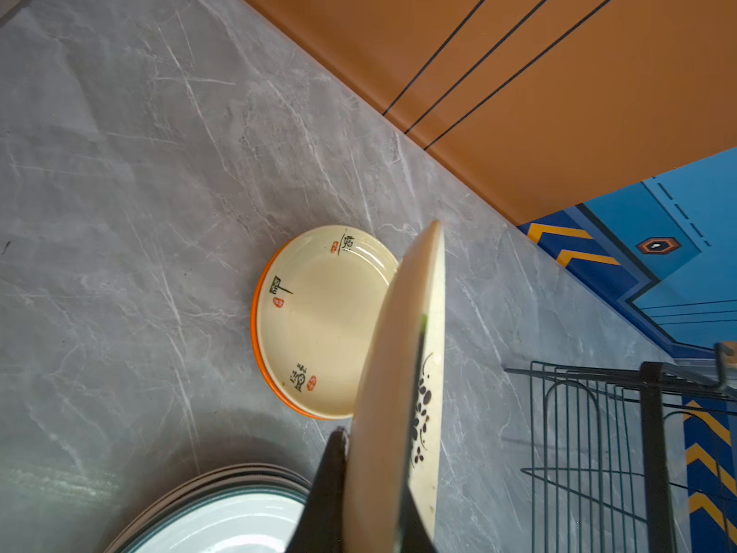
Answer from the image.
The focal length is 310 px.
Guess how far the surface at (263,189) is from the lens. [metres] Roughly 0.285 m
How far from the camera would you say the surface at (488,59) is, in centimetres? Roughly 31.1 cm
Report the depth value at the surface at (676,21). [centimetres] Roughly 24.9 cm
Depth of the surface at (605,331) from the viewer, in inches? Roughly 22.1 in
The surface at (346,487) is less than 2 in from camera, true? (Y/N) N
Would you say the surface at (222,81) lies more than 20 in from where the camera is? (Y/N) N
